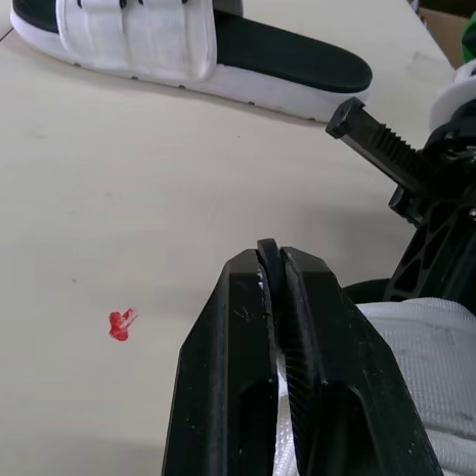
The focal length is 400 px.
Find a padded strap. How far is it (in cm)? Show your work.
Pixel: (157, 36)
Endpoints: (59, 32), (214, 32)
Apparent size = 214 − 59 = 155 px
Actual size ≈ 10.2 cm
Distance from the camera = focal length × actual size / apparent size = 400 × 10.2 / 155 = 26.3 cm
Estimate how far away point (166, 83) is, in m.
0.282
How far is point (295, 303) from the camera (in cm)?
7.3
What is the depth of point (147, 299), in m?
0.173
